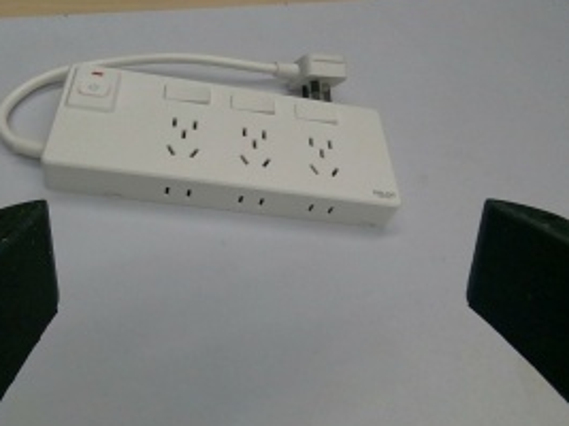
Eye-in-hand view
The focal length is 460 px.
Q1. What size is the power strip along its longest edge? Use a full sentence.
A1. End to end, the power strip spans about 20.6 cm.

Q2. Find the distance between the plug seen at column 320, row 69 and the power strip seen at column 165, row 139. Use a full sentence.
A2. The segment joining the plug seen at column 320, row 69 and the power strip seen at column 165, row 139 has a length of 13.1 cm.

Q3. Say which is nearer to the lens: the plug seen at column 320, row 69 or the power strip. Use a full sentence.
A3. Comparing the plug seen at column 320, row 69 and the power strip, the smaller distance from the camera belongs to the power strip.

